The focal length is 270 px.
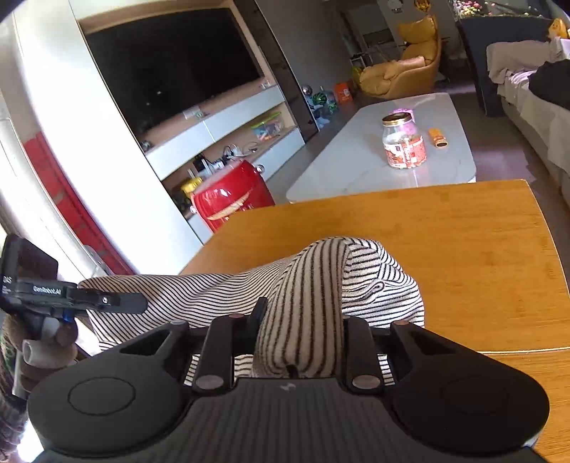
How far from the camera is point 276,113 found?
8.656 feet

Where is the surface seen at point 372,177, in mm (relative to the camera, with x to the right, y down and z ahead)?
(241, -184, 725)

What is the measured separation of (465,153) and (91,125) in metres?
1.86

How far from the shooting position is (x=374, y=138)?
0.99 meters

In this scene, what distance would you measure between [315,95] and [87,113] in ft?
8.97

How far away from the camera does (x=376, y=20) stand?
4.28 metres

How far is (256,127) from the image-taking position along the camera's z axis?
2.58m

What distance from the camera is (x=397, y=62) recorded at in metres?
1.73

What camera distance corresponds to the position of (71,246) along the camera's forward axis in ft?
3.33

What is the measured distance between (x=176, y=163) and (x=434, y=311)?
72.17 inches

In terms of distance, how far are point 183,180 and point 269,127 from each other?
1.14 metres

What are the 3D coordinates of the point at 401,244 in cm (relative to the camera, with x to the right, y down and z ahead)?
(13.7, 0.4, 30.4)

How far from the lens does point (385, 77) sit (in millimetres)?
1811

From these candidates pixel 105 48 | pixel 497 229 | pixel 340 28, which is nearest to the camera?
pixel 497 229

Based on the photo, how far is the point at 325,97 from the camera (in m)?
3.08

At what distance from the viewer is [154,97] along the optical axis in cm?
156.7

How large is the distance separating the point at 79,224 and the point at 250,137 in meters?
1.84

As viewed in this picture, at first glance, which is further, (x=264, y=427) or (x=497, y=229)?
(x=497, y=229)

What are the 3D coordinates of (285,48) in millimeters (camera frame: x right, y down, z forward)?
(-51, -2653, 2967)

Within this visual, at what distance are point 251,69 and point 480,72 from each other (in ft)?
7.11

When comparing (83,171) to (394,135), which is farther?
(83,171)

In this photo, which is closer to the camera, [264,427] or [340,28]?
[264,427]

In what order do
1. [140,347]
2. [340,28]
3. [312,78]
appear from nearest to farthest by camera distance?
[140,347], [312,78], [340,28]
